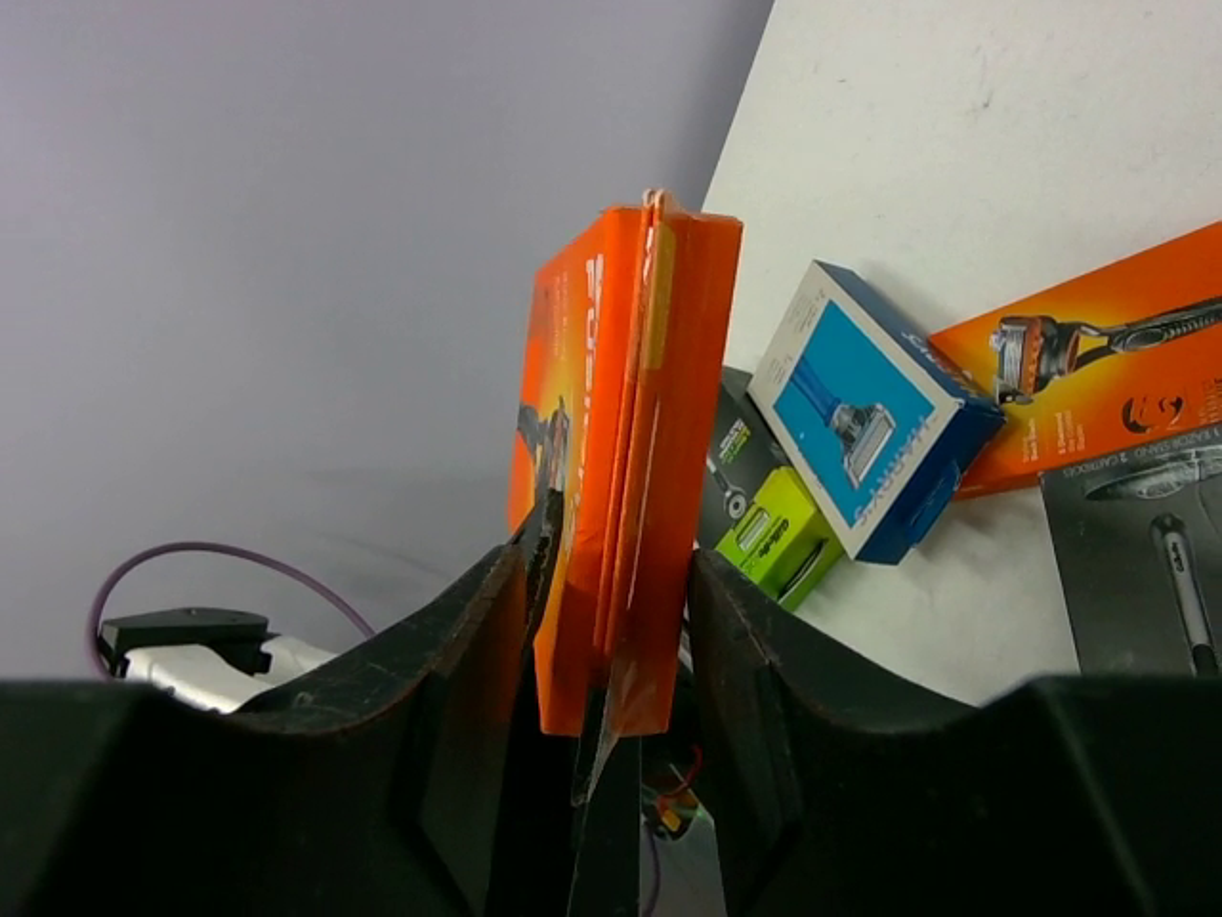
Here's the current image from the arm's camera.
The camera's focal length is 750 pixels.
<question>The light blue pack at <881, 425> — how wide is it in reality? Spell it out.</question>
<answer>Eleven centimetres.</answer>
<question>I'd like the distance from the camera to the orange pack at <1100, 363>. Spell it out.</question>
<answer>Thirty-seven centimetres.</answer>
